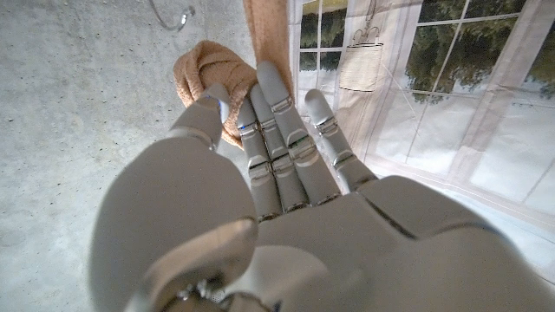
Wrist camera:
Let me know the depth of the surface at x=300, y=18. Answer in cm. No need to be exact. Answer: About 66 centimeters.
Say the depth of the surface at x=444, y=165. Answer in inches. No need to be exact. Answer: Estimated at 17 inches.
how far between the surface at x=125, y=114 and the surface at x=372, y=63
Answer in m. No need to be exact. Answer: roughly 0.77 meters
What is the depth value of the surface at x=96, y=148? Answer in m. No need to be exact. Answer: 0.61 meters from the camera.
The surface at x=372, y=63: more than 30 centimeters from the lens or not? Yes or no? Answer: Yes.
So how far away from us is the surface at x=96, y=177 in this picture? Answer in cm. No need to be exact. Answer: 64 centimeters from the camera.
